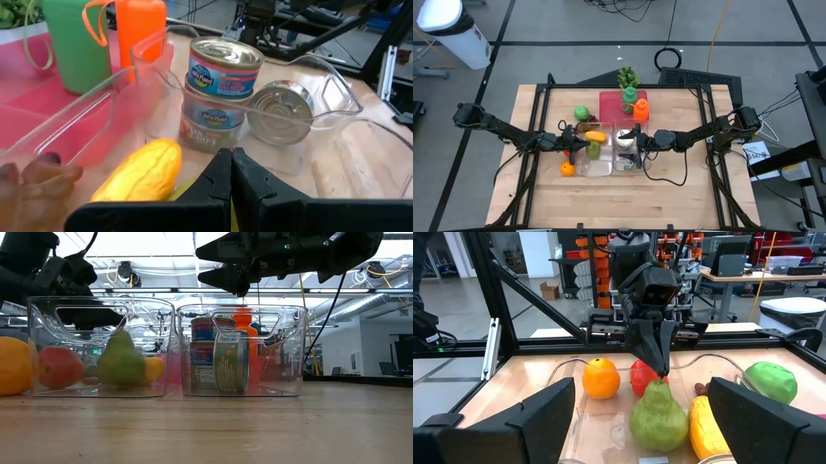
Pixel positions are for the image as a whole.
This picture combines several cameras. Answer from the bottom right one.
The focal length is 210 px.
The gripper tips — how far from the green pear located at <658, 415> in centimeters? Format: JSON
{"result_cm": 17.9}
